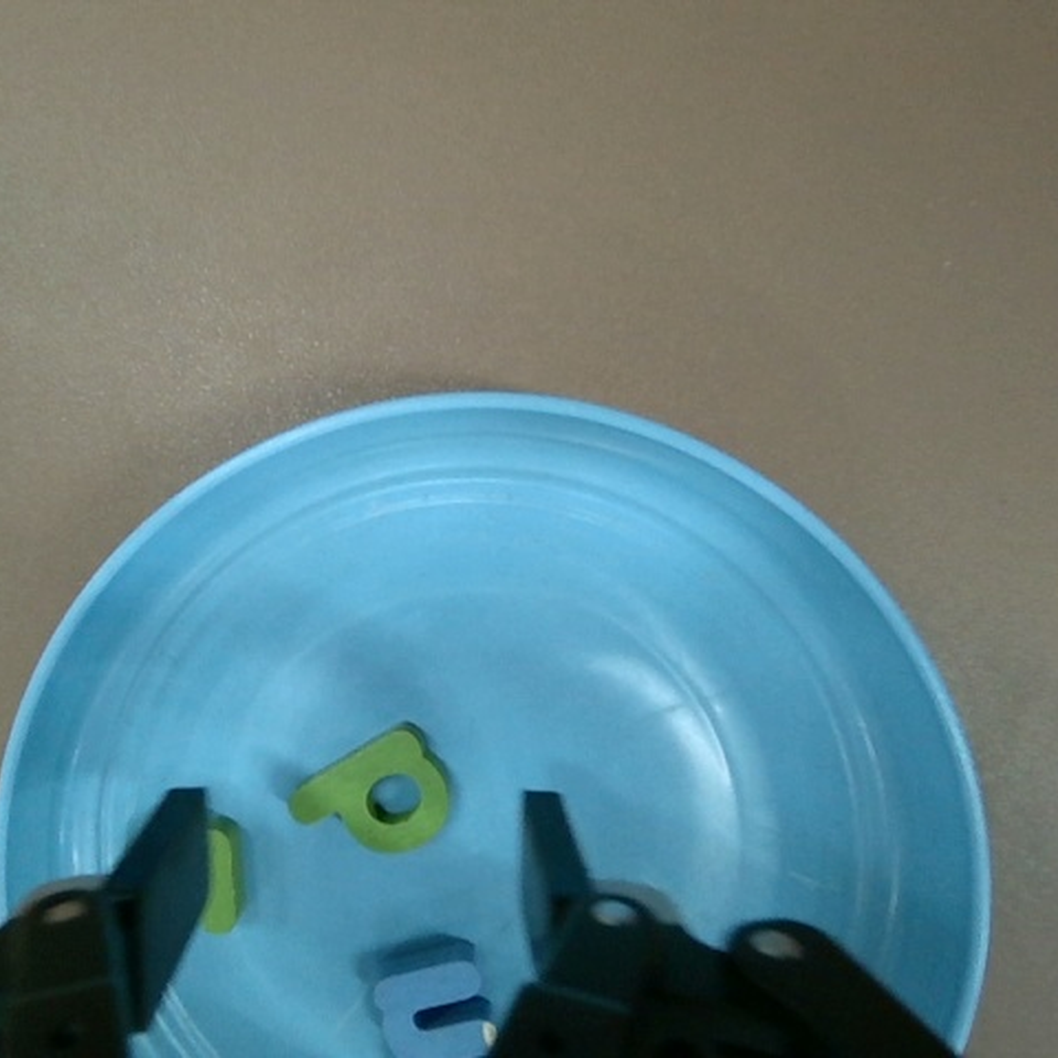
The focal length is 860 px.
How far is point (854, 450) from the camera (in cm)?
19.0
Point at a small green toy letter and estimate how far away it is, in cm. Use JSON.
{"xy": [386, 787], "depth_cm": 19.1}
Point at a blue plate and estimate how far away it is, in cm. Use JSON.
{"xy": [611, 622], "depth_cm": 18.9}
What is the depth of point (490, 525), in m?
0.19
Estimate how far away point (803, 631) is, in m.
0.18
